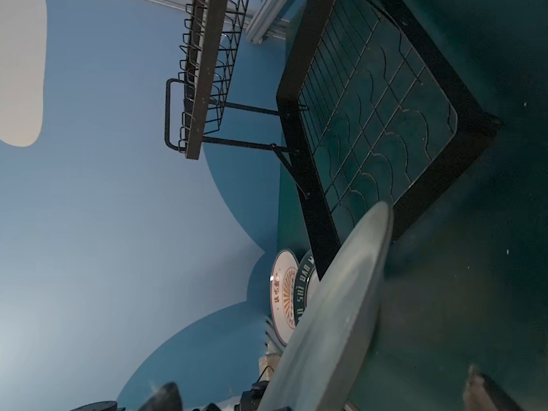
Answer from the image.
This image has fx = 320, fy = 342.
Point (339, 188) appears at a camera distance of 537mm.
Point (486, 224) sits 289mm from the camera.
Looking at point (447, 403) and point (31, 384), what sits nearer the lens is point (447, 403).
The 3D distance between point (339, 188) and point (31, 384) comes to 761mm.
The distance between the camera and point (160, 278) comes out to 824mm.
